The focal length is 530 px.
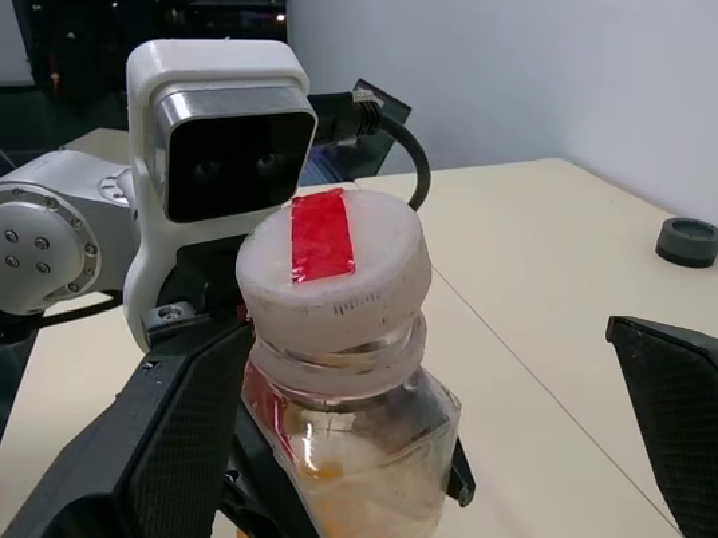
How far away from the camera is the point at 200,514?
7.2cm

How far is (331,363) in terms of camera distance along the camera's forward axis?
0.105 metres

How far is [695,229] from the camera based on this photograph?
56.9 cm

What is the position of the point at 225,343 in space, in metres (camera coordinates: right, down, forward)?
(-0.021, 0.012, 0.085)

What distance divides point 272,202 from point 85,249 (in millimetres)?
104

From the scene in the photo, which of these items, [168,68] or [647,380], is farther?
[168,68]

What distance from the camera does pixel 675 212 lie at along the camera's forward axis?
2.211 ft

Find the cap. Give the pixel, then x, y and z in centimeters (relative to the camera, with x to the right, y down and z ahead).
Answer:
(336, 262), at (-0.4, -0.1, 10.5)

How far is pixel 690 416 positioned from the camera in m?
0.074

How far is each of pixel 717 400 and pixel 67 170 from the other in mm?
230

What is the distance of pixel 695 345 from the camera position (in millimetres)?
75

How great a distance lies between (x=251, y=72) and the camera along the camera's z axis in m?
0.134

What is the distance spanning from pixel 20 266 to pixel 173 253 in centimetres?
9.7

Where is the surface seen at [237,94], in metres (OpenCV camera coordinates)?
(-0.029, -0.042, 0.129)

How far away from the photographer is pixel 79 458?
0.200 feet

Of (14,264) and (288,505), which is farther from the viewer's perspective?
(14,264)

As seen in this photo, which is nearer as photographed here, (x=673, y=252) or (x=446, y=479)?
(x=446, y=479)

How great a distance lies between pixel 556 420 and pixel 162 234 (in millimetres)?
319
